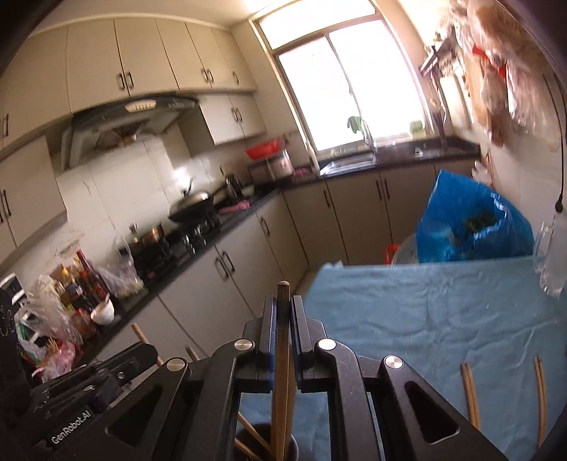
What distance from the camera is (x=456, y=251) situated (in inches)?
19.03

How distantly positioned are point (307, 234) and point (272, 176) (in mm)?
530

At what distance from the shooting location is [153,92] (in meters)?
0.863

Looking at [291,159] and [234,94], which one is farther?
[291,159]

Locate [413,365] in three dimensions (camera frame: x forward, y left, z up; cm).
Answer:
(25.8, -21.0, -18.9)

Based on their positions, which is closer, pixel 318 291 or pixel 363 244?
pixel 318 291

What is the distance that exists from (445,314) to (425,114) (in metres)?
1.748

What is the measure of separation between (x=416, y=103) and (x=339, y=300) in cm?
179.4

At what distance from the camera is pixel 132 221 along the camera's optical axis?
1.138m

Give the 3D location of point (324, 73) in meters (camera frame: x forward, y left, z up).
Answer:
(1.461, -0.399, 1.519)

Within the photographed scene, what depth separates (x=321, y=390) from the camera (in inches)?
2.63

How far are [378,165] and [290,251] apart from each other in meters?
0.884

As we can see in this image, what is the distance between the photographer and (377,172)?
119.0 cm

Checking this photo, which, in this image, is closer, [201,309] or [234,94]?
[201,309]

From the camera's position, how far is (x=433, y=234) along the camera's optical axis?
549 millimetres

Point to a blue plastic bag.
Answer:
(471, 220)

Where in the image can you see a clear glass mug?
[551, 262]

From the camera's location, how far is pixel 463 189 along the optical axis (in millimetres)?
508

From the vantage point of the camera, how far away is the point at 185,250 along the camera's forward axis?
1.028m
